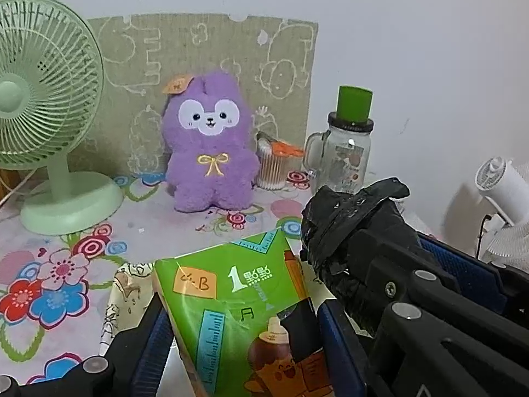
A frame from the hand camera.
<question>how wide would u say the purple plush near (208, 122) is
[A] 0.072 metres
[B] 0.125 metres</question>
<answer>B</answer>
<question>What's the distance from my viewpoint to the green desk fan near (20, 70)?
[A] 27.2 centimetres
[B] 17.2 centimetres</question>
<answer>A</answer>
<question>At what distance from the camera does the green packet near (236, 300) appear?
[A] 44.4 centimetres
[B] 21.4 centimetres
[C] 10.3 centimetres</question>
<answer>C</answer>
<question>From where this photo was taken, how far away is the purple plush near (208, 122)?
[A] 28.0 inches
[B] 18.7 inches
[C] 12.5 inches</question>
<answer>B</answer>
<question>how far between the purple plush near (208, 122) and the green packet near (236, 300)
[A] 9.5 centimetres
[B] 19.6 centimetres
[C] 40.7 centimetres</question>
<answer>C</answer>
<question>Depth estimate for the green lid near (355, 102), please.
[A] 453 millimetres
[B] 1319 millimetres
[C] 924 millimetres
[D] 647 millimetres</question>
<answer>A</answer>
